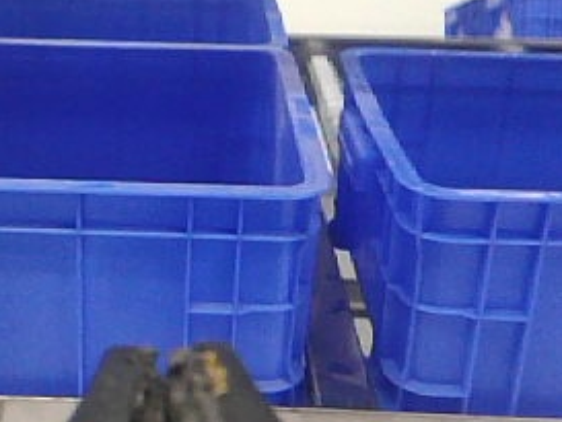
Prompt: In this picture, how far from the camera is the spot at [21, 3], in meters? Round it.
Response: It's 1.13 m away.

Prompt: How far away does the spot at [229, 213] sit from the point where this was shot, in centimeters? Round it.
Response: I'd estimate 57 cm.

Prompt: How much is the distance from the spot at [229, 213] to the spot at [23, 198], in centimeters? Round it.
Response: Estimated: 12 cm.

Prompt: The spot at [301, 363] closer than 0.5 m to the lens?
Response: no

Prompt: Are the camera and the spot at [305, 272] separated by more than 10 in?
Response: yes

